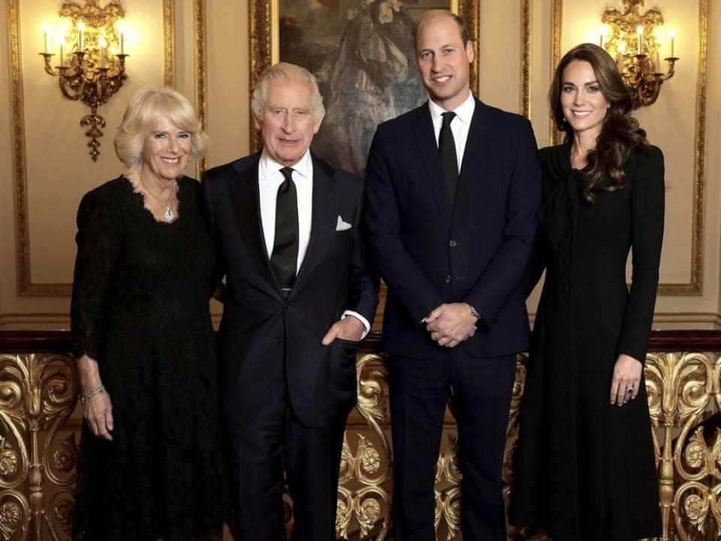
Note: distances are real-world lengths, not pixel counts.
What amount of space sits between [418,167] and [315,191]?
37 cm

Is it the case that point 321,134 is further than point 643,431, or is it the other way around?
point 321,134

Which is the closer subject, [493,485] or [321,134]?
[493,485]

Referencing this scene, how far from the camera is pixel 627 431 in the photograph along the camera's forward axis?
2734 millimetres

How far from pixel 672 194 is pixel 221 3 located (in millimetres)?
4062

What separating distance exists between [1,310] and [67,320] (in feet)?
1.78

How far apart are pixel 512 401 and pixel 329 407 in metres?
0.83

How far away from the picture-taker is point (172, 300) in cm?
268

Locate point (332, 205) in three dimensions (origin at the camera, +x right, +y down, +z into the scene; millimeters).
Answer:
(-98, -227, 2801)

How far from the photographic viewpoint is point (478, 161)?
2.81 metres

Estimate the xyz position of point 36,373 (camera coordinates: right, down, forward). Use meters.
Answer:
(-1.24, 0.39, 3.07)

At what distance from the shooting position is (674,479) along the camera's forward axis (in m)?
3.39

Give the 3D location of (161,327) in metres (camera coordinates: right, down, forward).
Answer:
(-0.66, 0.19, 2.66)

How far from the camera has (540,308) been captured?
9.41 feet

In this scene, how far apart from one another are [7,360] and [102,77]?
3804 mm

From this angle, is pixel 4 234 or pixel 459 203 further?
pixel 4 234

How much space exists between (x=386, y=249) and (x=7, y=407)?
1.62 meters

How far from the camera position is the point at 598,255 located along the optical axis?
8.97ft

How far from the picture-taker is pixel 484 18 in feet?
21.6

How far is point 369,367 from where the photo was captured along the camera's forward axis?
498cm

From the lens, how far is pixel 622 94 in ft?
9.27
